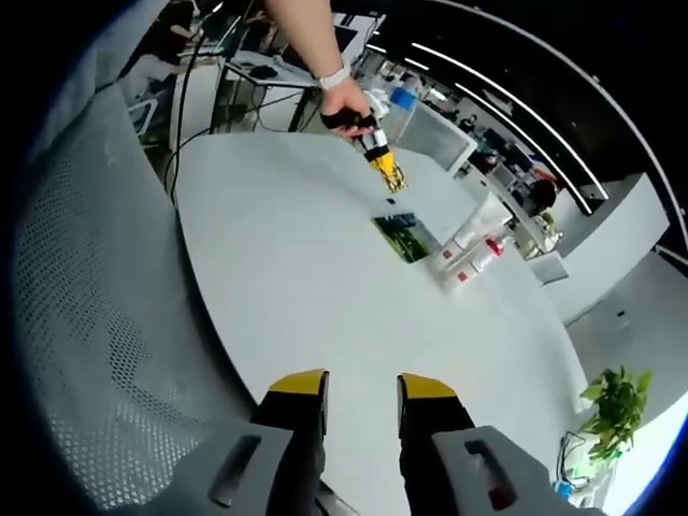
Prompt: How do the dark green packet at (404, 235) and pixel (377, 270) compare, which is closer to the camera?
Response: Pixel (377, 270).

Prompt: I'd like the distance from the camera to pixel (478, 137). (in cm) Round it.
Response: Roughly 415 cm.

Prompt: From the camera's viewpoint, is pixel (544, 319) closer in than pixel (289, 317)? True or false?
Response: False.

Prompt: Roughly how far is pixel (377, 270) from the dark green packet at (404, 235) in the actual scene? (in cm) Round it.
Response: Roughly 13 cm.

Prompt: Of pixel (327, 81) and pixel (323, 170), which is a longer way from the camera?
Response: Pixel (323, 170).

